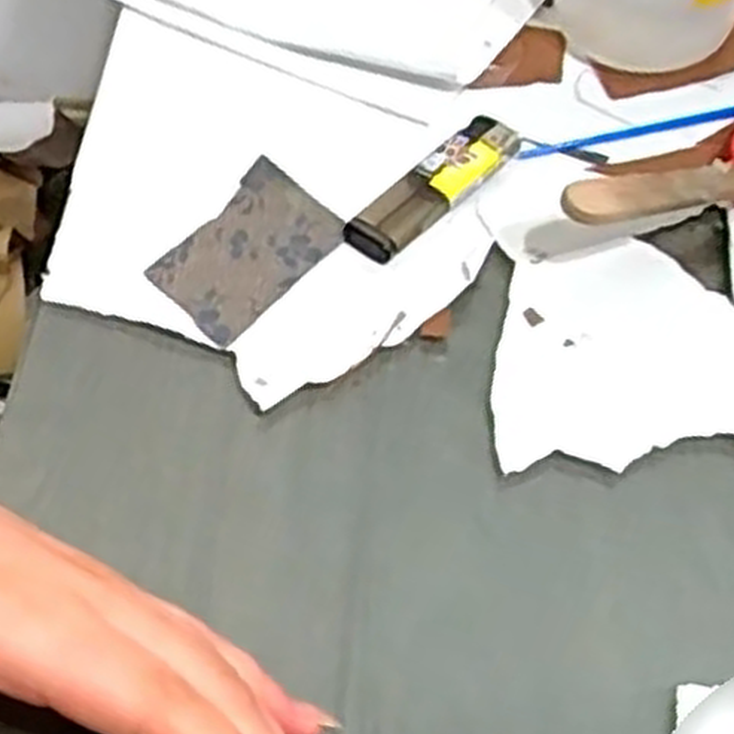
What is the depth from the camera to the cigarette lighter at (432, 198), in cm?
40.7
